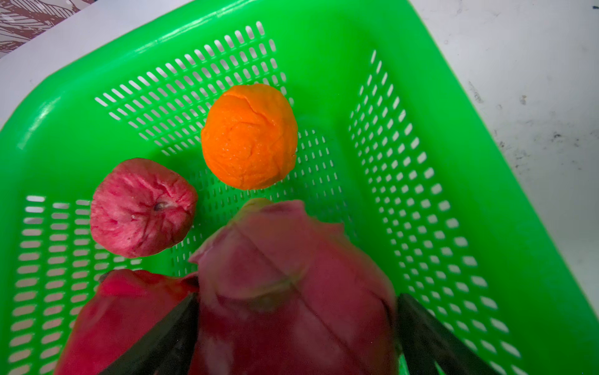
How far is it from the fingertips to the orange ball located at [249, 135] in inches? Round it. About 4 in
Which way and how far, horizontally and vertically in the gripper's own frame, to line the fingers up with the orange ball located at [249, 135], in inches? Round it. 1 in to the left, 2 in up
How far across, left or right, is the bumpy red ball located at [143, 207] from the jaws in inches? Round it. 4 in to the left
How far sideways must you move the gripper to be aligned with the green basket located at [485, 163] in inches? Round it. 3 in to the right
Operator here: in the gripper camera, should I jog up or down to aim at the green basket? Up
